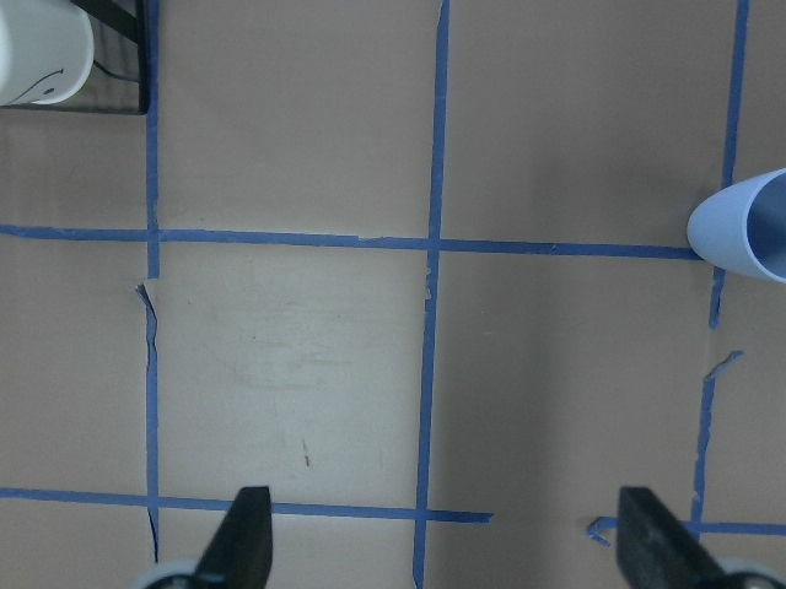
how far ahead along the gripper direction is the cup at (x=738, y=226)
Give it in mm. 236
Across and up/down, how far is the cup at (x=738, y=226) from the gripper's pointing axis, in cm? right: 21.7, up: 7.9
